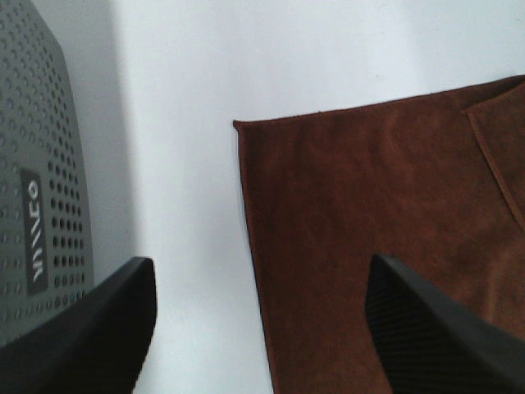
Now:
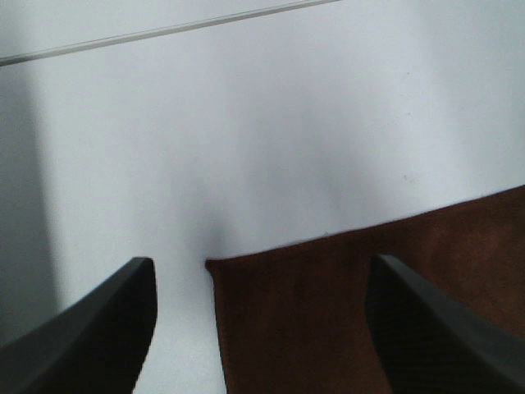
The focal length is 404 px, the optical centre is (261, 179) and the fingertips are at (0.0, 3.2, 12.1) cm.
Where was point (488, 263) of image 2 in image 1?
[431, 136]
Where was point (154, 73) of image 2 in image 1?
out of view
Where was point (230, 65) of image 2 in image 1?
out of view
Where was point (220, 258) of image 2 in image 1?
[243, 120]
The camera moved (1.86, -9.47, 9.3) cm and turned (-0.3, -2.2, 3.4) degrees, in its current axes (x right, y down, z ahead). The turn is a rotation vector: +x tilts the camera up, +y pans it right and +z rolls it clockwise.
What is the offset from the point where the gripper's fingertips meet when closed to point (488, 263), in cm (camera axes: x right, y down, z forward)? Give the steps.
Same point in image 1: (431, 136)
Lens distortion: small
Without the rotation = (431, 136) rotated by (0.3, 2.2, -3.4) degrees = (447, 122)
Parallax in y = 122 - 263 = -141 px
Pixels from centre = 122 - 179 = -57 px
Depth = (focal length × move down - pixels from centre × move ahead) / parallax = (404 × (-9.47) - (-57) × 9.3) / (-141) = (-3825.88 - (-530.1)) / (-141) = -3295.78 / (-141) = 23.4 cm
Right of the camera ≈ 13.0 cm
Down from the camera ≈ 4.8 cm
From the fingertips = (right, down, depth) - fingertips = (13.0, 4.8, 23.4) - (0.0, 3.2, 12.1) = (13.0, 1.6, 11.3) cm
Is that point where the fingertips would close? no
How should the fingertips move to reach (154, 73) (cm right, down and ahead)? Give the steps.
Same point in image 1: out of view, so can't triangulate
Depth ≈ 25.7 cm
Right of the camera = (x - centre x) × depth / focal length = (154 - 261) × 25.7 / 404 = -6.8 cm
Down from the camera = (y - centre y) × depth / focal length = (73 - 179) × 25.7 / 404 = -6.7 cm
From the fingertips = (right, down, depth) - fingertips = (-6.8, -6.7, 25.7) - (0.0, 3.2, 12.1) = (-6.8, -9.9, 13.6) cm
Is that point where the fingertips would close? no
